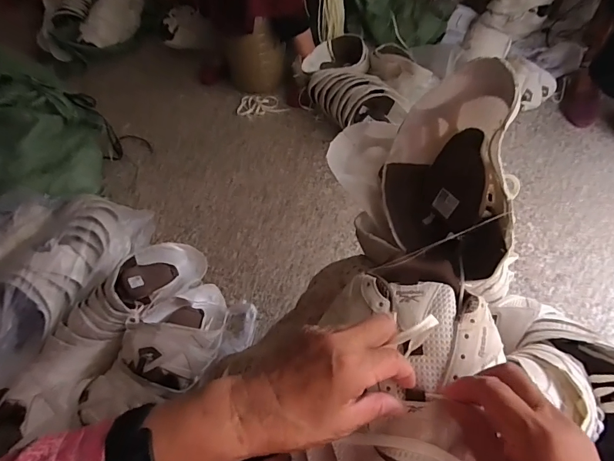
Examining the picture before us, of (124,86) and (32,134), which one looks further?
(124,86)

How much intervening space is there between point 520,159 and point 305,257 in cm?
70.8

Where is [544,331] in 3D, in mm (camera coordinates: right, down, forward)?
(278, 119, 460)

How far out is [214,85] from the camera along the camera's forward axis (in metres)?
1.39

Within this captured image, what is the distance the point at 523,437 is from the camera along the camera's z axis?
23.0 cm

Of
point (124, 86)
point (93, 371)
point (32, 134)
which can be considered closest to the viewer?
point (93, 371)

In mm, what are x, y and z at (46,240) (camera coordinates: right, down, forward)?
(-520, 19, 783)

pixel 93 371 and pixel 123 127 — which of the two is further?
pixel 123 127

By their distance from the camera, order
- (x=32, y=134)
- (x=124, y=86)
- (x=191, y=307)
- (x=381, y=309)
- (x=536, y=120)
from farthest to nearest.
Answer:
(x=124, y=86) > (x=536, y=120) > (x=32, y=134) > (x=191, y=307) > (x=381, y=309)

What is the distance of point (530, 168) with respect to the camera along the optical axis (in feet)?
3.69

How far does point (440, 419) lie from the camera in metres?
0.30

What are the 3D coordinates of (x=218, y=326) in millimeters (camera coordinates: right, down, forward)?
(-183, 198, 810)

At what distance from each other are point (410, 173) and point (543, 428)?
0.28 metres

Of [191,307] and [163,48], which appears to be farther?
[163,48]

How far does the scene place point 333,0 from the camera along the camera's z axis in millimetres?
1344

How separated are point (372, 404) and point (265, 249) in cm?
72.1

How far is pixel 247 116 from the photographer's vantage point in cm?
128.5

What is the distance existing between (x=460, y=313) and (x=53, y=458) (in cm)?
30.1

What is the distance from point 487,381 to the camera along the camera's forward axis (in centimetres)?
26.2

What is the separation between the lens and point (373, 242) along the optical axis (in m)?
0.43

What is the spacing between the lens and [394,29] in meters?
1.49

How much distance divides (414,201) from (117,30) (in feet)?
5.05

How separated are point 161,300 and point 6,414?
296mm
